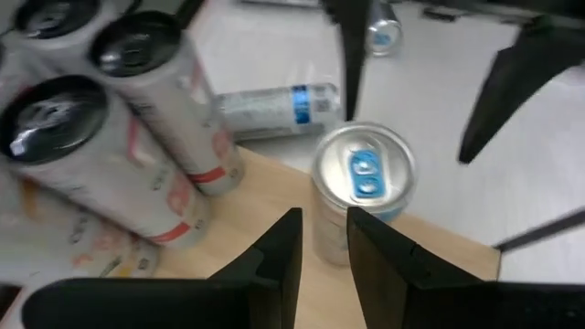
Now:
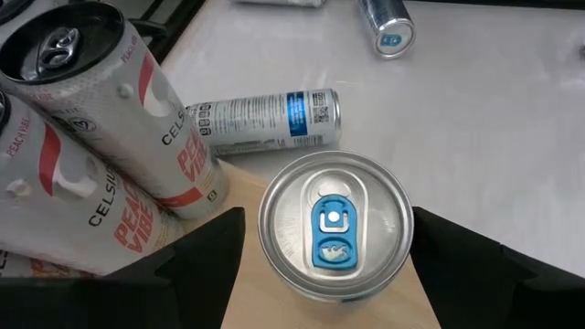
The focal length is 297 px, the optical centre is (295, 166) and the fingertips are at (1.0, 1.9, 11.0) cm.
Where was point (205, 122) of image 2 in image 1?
[219, 112]
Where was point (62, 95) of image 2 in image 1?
[138, 86]
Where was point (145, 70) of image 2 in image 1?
[196, 68]
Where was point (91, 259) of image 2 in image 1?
[147, 219]
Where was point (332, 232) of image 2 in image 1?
[364, 174]
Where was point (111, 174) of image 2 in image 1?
[162, 150]
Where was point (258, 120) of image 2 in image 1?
[267, 109]
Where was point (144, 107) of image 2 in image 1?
[191, 96]
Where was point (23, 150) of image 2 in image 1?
[117, 127]
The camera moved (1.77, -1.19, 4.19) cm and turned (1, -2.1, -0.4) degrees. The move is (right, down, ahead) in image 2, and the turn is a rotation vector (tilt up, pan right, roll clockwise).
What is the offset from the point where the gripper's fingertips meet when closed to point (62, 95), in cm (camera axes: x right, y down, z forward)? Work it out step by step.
Match in image 1: (138, 86)
Lens distortion: small
With the camera's turn undone = (138, 86) rotated by (-1, 2.1, 0.4) degrees = (153, 92)
Parallax in x = 153 − 62 = 91 px
Pixels from centre = 153 − 295 = -142 px
Depth = (focal length × move right − pixels from centre × move ahead) / parallax = (297 × 1.77 − (-142) × 4.19) / 91 = (525.69 − (-594.98)) / 91 = 1120.67 / 91 = 12.3 cm
Right of the camera ≈ -9.8 cm
Down from the camera ≈ -3.0 cm
Offset = (right, down, depth) − fingertips = (-9.8, -3.0, 12.3) − (1.0, 1.9, 11.0) = (-10.8, -4.9, 1.3) cm
Between the fingers? no
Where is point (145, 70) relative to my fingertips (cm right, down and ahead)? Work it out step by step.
Match in image 1: (196, 68)
Lens distortion: small
With the camera's turn undone = (196, 68) rotated by (-1, 2.1, 0.4) degrees = (209, 74)
Parallax in x = 209 − 145 = 64 px
Pixels from centre = 209 − 295 = -86 px
Depth = (focal length × move right − pixels from centre × move ahead) / parallax = (297 × 1.77 − (-86) × 4.19) / 64 = (525.69 − (-360.34)) / 64 = 886.03 / 64 = 13.8 cm
Right of the camera = (x − centre x) × depth / focal length = (145 − 295) × 13.8 / 297 = -7.0 cm
Down from the camera = (y − centre y) × depth / focal length = (70 − 166) × 13.8 / 297 = -4.5 cm
Offset = (right, down, depth) − fingertips = (-7.0, -4.5, 13.8) − (1.0, 1.9, 11.0) = (-8.0, -6.4, 2.8) cm
Between the fingers? no
